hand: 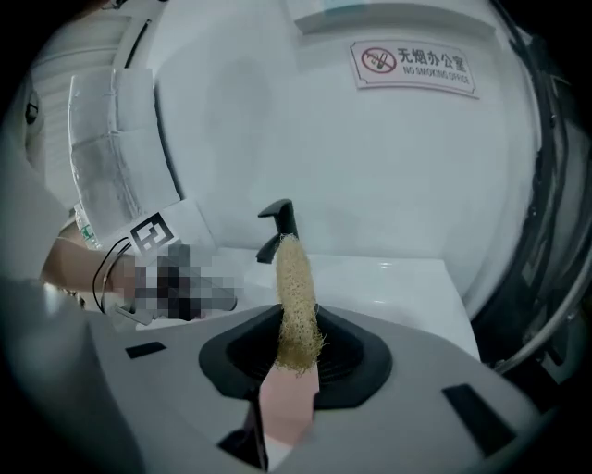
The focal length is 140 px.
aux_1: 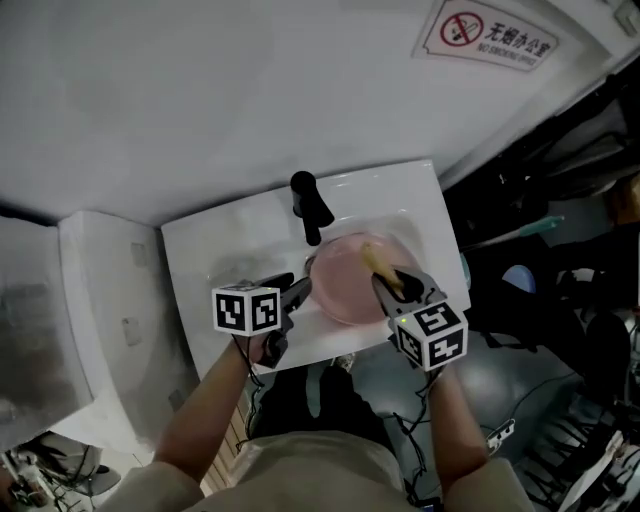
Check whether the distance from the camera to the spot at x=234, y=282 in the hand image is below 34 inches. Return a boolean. true
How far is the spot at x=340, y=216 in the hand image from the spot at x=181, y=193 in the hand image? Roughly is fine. approx 24 inches
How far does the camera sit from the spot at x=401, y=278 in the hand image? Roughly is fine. It's 9 inches away.
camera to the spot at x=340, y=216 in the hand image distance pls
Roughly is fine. 12 inches from the camera.
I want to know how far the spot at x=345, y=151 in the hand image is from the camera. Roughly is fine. 9 inches or so.
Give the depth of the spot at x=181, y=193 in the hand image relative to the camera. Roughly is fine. Approximately 18 inches.
